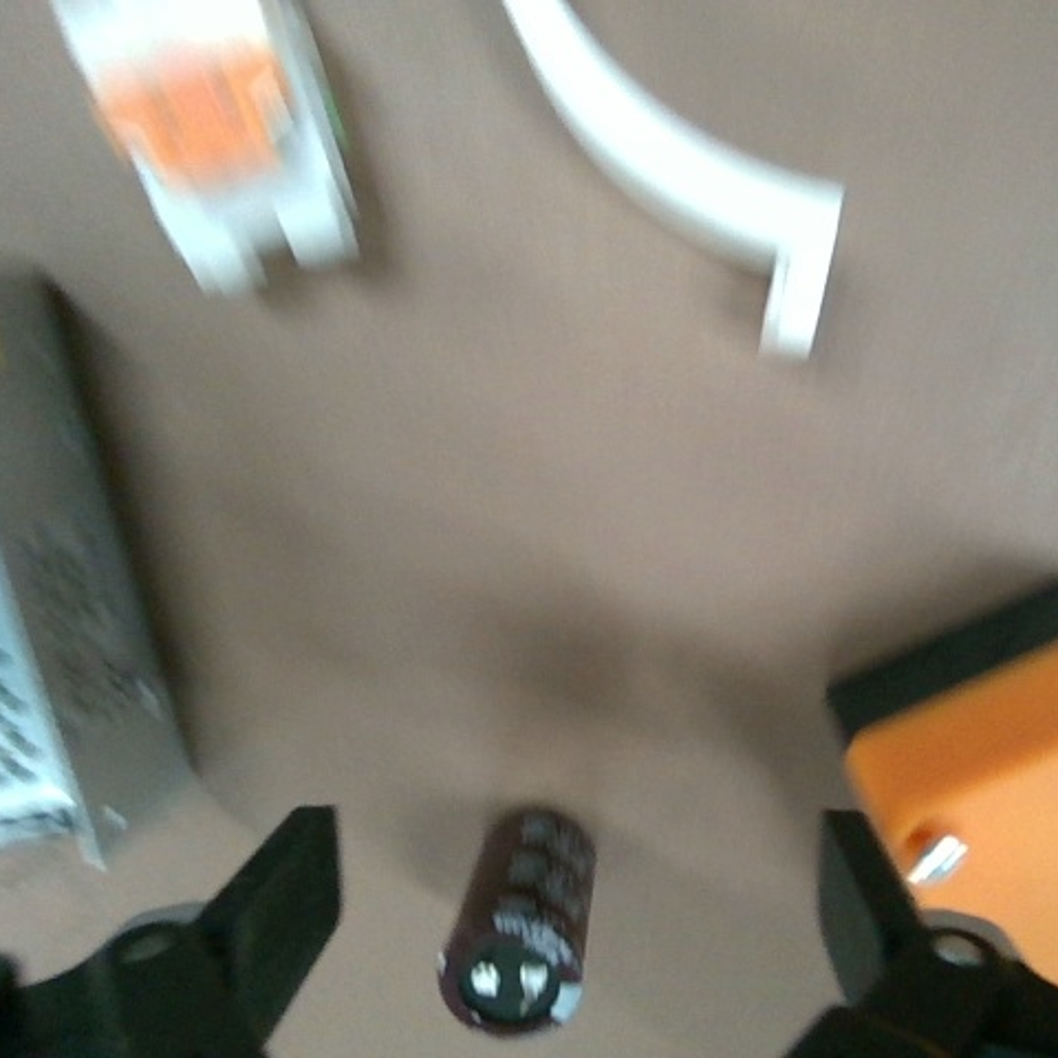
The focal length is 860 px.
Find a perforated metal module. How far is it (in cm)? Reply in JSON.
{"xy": [18, 642], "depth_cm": 16.5}
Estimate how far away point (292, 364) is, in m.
0.191
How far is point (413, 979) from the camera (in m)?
0.225
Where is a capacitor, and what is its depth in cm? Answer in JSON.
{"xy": [523, 924], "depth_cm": 17.2}
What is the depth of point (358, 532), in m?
0.199
